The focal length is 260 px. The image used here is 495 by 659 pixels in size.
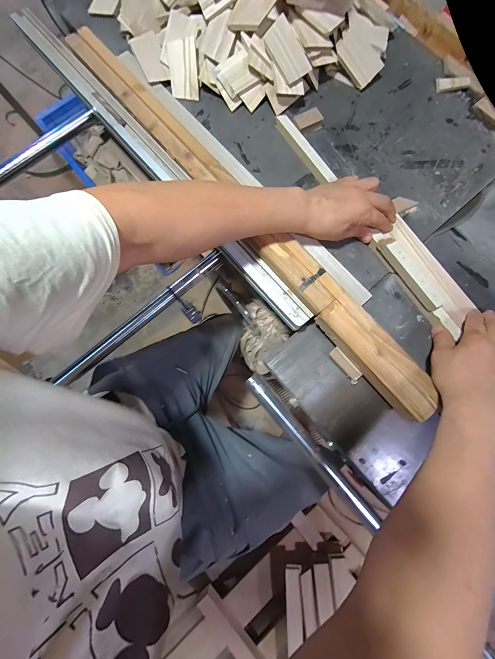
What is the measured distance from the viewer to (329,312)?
0.382 metres

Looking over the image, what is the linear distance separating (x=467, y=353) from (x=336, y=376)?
0.565 ft

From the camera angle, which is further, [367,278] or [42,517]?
[367,278]

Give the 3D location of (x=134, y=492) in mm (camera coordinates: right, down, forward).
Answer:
(-108, 156, 250)

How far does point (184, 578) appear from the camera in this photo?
0.438 m

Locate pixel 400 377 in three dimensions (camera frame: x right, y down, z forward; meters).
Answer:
(0.215, 0.068, 0.364)

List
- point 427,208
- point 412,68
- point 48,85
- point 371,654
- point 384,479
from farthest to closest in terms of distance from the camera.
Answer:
point 48,85
point 412,68
point 427,208
point 384,479
point 371,654

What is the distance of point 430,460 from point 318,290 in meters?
0.244

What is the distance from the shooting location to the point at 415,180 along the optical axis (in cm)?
46.1

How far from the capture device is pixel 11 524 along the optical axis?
0.170 m

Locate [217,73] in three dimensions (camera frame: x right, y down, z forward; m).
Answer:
(-0.054, -0.456, 0.464)

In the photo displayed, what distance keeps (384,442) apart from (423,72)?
26.99 inches

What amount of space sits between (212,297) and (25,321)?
1.145m

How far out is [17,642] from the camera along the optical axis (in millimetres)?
141

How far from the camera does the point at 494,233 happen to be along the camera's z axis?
44.0 cm

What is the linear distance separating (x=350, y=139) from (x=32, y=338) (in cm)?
57.7

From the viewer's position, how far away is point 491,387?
11.89 inches

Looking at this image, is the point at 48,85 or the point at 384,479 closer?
the point at 384,479

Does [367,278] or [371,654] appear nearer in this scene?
[371,654]

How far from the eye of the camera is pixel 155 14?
48.5cm

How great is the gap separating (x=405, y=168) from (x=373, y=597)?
0.599 m

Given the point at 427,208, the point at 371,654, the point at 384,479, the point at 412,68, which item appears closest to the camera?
the point at 371,654

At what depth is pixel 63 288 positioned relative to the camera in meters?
0.212
